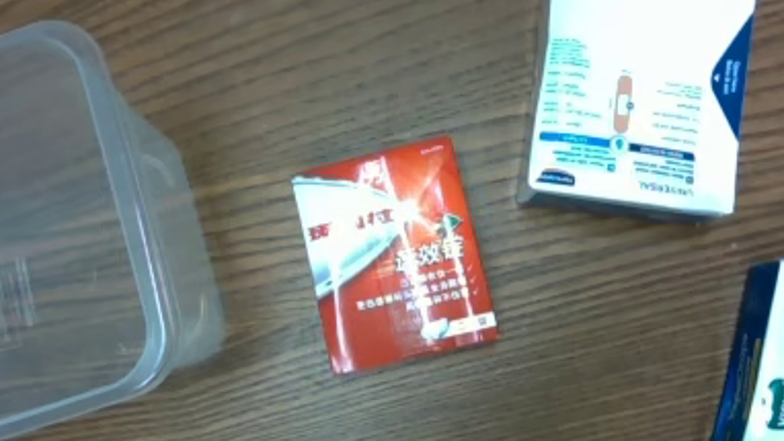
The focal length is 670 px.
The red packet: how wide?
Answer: Approx. 68 mm.
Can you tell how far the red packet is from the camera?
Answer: Approx. 274 mm.
